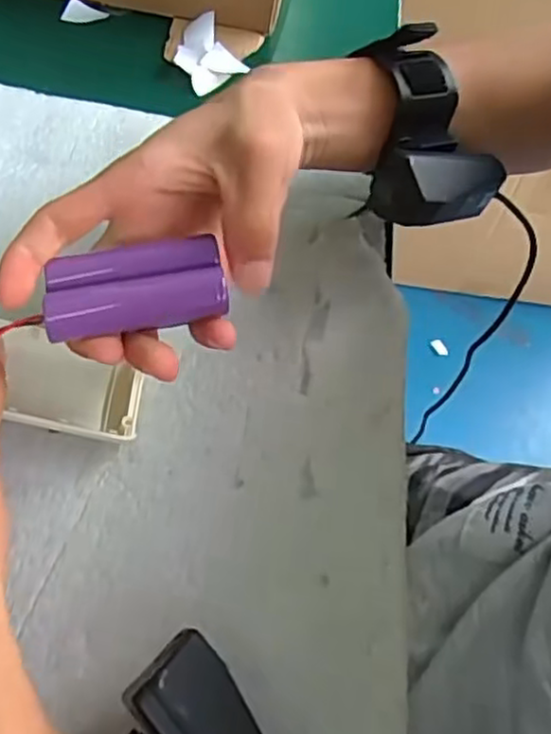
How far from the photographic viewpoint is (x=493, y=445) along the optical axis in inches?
47.72

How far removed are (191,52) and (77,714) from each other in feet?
1.215

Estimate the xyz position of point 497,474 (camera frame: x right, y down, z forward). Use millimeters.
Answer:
(151, 68, 537)

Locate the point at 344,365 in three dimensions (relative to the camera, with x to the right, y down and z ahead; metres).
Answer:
(0.030, -0.003, 0.331)

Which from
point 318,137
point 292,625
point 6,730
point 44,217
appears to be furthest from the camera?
point 318,137

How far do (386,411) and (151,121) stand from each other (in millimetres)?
209

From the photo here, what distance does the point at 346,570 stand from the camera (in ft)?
0.937

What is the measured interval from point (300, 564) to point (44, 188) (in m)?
0.221

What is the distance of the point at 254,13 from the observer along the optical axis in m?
0.451

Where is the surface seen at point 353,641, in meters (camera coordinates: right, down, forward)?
(0.025, 0.093, 0.277)

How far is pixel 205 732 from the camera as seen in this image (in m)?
0.219

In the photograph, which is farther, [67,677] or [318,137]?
[318,137]

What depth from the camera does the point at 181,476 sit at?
0.958ft

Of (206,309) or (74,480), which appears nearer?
(206,309)

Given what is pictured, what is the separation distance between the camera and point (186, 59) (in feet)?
1.405

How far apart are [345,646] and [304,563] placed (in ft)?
0.095

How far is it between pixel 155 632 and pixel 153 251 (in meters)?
0.133

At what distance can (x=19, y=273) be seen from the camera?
9.35 inches

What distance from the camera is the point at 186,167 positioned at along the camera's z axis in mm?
250

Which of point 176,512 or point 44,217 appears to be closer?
point 44,217

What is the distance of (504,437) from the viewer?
1.220 metres

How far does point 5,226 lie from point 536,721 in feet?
1.127

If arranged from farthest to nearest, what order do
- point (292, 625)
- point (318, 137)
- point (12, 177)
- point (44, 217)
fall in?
point (12, 177)
point (318, 137)
point (292, 625)
point (44, 217)
